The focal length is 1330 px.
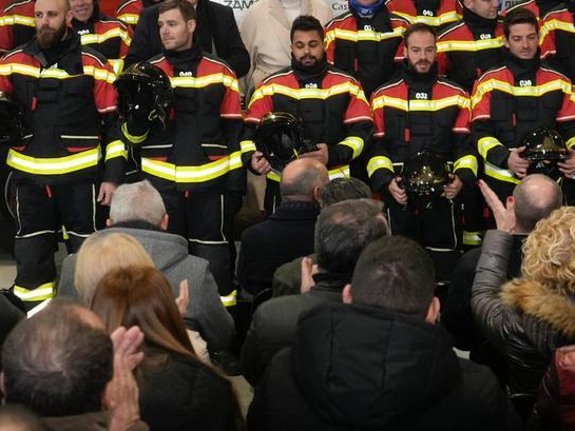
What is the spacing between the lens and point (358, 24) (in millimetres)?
7982

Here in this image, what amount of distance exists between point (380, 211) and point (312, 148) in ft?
9.12

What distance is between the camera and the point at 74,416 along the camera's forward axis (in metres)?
2.75

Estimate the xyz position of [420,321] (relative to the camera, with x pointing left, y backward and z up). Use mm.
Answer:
(-317, -3168, -254)

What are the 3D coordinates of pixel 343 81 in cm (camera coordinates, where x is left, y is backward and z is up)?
(-31, -729, 74)

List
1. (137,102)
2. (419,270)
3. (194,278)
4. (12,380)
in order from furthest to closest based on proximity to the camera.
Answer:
(137,102) → (194,278) → (419,270) → (12,380)

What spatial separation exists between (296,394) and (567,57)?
17.1 ft

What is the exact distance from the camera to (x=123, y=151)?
7126 millimetres

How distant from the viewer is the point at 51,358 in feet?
9.00

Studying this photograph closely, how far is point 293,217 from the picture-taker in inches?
223

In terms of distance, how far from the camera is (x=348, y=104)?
7289 millimetres

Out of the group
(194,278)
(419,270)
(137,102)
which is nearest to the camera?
(419,270)

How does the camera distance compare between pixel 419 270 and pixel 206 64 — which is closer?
pixel 419 270

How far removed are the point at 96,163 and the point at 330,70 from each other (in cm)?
138

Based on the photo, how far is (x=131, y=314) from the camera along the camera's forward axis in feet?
11.4

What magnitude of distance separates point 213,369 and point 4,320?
1.60 m

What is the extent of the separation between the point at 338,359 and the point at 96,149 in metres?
4.38

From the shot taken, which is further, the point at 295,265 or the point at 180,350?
the point at 295,265

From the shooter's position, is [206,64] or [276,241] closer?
[276,241]

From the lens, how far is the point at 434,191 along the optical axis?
22.8 ft

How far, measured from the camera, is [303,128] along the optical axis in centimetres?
719

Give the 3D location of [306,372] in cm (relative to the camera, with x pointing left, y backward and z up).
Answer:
(-5, -323, -38)

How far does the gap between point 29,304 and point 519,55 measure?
2.99 meters
